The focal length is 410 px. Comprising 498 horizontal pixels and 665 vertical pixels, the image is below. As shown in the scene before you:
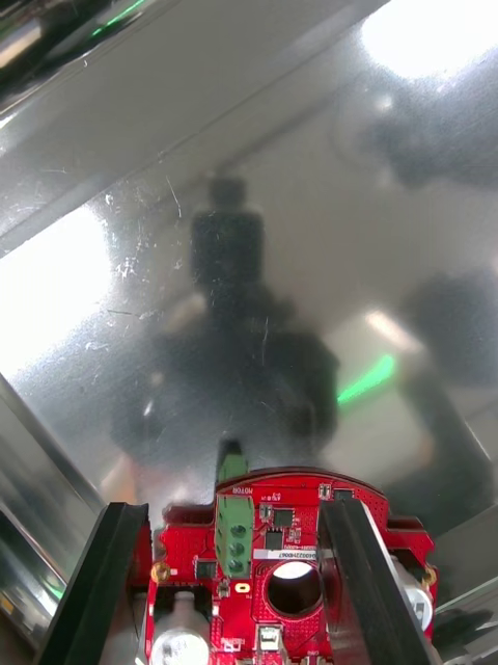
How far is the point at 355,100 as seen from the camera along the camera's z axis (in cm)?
10.4

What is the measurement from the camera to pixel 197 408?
120mm

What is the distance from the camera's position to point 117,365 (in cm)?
11.7

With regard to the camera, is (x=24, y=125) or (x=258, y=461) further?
(x=258, y=461)

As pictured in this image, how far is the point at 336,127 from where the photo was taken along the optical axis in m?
0.10

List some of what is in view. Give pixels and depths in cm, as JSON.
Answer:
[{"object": "round red circuit board", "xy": [301, 530], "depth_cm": 12.4}]

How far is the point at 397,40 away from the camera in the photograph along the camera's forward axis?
10.1cm

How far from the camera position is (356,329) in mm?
116

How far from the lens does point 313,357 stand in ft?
0.39

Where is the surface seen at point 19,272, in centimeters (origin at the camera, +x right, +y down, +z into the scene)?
(-6.0, -1.4, 11.0)

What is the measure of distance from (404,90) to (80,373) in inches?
4.56

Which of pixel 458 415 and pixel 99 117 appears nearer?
pixel 99 117

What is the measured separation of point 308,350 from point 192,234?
0.05 metres

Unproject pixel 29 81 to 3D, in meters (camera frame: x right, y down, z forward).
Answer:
(-0.052, -0.060, 0.100)

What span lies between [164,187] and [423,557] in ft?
0.45

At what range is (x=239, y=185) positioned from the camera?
10.7cm

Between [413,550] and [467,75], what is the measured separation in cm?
13.7
